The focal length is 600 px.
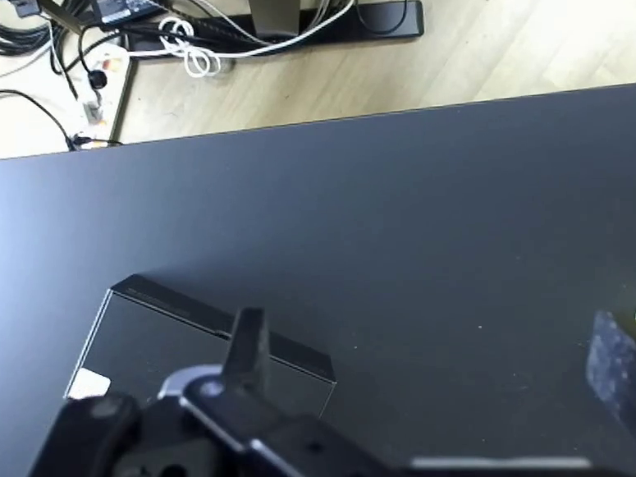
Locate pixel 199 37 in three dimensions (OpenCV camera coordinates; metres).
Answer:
(-0.252, -0.427, 1.302)

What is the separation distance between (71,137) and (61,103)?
0.256 ft

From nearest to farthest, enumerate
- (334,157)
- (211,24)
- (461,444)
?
(334,157), (461,444), (211,24)

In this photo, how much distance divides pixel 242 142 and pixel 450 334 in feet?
0.871

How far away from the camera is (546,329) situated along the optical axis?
0.577 m

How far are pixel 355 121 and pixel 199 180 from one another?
0.150 meters

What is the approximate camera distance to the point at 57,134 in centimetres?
133.5

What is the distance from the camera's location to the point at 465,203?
22.07 inches

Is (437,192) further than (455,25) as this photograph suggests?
No

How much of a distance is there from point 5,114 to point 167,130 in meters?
0.353

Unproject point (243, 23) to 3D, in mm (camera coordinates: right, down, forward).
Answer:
(-161, -461, 1315)

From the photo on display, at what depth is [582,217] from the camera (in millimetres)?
567

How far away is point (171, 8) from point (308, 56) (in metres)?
0.303

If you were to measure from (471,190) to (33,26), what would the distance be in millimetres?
1139

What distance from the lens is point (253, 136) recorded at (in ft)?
1.792

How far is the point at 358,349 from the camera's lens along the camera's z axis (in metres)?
0.571

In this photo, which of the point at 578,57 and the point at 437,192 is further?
the point at 578,57

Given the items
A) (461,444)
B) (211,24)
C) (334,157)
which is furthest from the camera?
(211,24)

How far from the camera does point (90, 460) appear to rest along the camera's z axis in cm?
9.3

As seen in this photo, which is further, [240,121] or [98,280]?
[240,121]

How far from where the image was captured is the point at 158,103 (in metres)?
1.326

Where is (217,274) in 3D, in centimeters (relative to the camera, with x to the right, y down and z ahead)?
(-9.3, 3.4, 55.8)

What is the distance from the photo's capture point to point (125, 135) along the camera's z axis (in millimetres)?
1327
